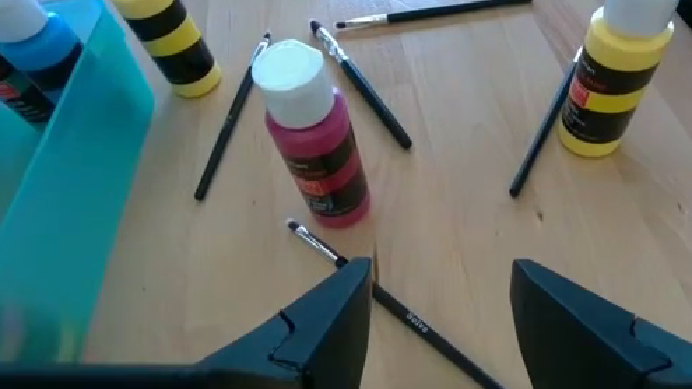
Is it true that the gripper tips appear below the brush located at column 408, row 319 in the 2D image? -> No.
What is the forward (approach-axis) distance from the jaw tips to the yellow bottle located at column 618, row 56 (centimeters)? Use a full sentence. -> Along where the gripper points, the separation between its tips and the yellow bottle located at column 618, row 56 is 10.5 centimeters.
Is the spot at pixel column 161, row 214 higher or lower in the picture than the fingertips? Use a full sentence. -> In the picture, the spot at pixel column 161, row 214 appears higher than the fingertips.
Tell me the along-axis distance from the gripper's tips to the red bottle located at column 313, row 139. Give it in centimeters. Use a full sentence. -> Depth-wise, along the approach, the red bottle located at column 313, row 139 lies in front of the fingers by 7.9 centimeters.
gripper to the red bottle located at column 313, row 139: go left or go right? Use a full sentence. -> To center on the red bottle located at column 313, row 139, the arm must translate left.
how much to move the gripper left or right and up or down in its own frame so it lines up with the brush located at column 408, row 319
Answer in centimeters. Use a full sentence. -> Aligning the claw with the brush located at column 408, row 319 in the gripper frame takes 0.6 centimeters to the left and 6.7 centimeters down.
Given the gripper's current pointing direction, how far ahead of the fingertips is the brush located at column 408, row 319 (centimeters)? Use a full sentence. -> Along the gripper's pointing direction, the brush located at column 408, row 319 lies ahead of the fingertips by 8.0 centimeters.
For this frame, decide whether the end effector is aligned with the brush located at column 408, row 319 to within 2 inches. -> no
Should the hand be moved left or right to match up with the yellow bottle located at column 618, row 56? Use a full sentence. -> To grasp the yellow bottle located at column 618, row 56, the jaws have to slide right.
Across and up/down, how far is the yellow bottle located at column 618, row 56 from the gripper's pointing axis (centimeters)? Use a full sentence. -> The sideways and vertical offset from the gripper's axis to the yellow bottle located at column 618, row 56 is 8.3 centimeters to the right and 4.7 centimeters up.
